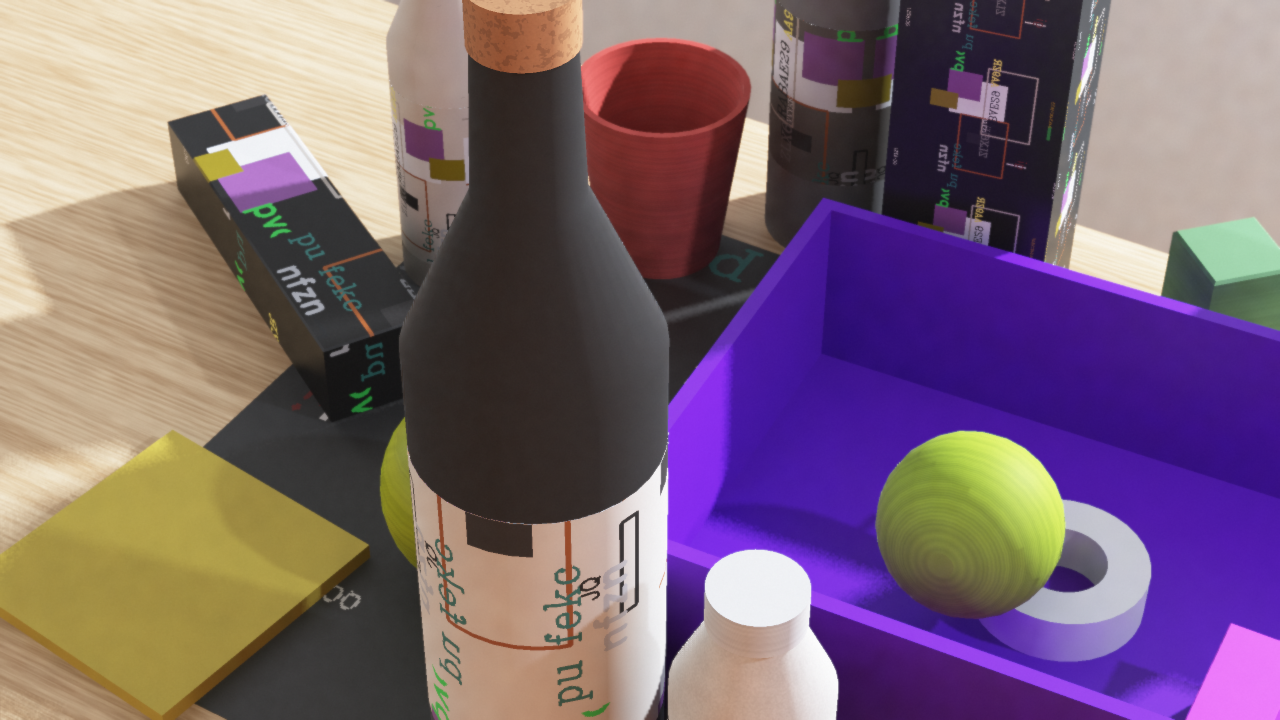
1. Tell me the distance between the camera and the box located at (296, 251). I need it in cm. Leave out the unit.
91.5
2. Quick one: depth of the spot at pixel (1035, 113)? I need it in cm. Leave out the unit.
82.8
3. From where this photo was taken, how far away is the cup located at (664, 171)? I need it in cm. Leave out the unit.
91.6
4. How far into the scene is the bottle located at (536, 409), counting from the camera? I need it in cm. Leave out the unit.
61.2
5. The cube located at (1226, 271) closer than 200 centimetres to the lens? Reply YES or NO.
YES
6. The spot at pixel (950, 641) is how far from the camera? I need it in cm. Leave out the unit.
70.4
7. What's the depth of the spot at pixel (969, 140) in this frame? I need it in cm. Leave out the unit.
84.5
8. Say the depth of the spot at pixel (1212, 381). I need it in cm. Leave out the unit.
83.9
